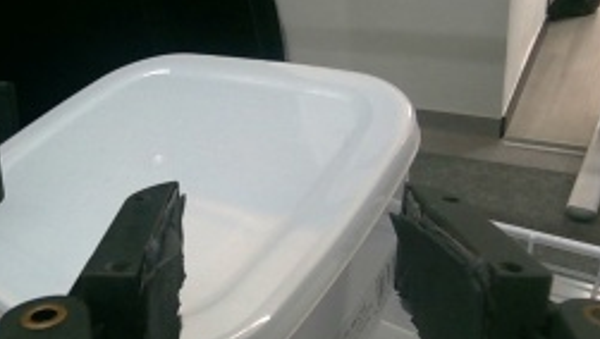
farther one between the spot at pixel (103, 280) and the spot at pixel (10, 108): the spot at pixel (10, 108)
